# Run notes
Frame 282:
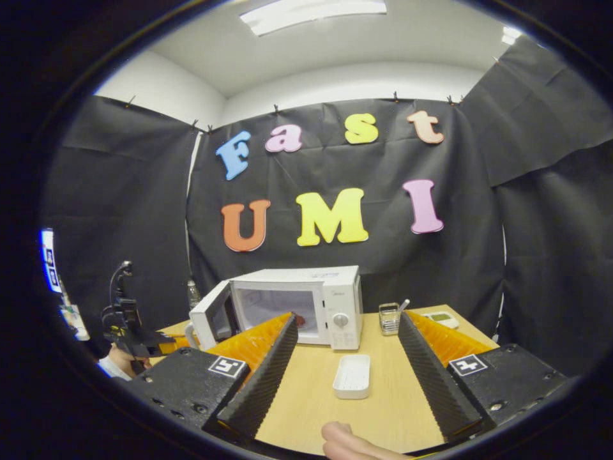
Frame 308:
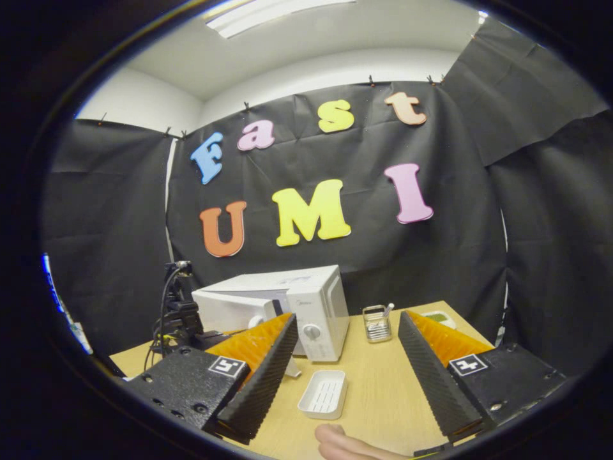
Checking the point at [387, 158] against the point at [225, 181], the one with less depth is the point at [387, 158].
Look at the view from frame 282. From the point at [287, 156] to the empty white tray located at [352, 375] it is 1.187 meters.
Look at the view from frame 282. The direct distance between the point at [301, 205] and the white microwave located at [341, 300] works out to 0.680 meters.
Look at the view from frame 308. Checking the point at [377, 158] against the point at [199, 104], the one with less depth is the point at [377, 158].
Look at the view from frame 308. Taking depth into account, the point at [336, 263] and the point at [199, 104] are 2.205 meters apart.
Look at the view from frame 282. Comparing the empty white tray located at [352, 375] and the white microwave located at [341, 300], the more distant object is the white microwave.
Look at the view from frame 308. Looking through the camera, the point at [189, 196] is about 1.052 meters away.
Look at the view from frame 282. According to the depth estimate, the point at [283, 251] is 1.068 meters from the camera.
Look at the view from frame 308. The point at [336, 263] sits 0.892 meters from the camera.
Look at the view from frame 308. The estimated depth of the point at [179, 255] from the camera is 1.021 meters.
